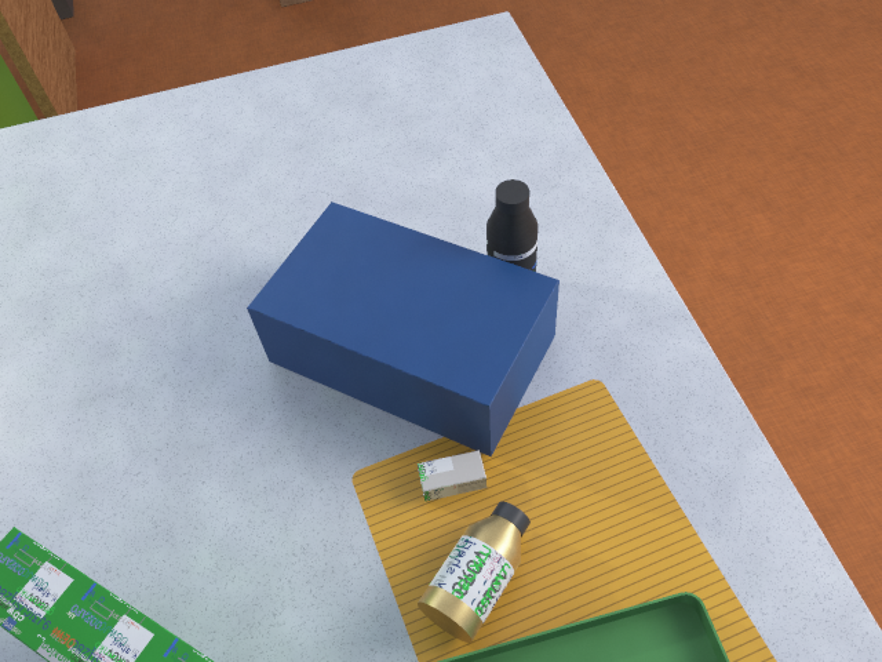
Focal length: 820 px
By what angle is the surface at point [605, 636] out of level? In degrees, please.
0
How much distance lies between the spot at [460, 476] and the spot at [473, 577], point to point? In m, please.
0.100
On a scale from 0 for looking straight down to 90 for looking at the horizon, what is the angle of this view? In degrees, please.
36
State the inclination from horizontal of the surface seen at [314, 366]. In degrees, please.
90
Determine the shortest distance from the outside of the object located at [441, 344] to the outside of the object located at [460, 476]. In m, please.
0.008
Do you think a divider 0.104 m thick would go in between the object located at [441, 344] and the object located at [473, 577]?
No.
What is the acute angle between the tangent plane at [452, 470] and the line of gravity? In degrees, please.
90
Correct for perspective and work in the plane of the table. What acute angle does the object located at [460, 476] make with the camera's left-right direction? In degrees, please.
12
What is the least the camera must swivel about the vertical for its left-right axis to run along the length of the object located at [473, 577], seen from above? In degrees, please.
56
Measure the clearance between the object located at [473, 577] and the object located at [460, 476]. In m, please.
0.027
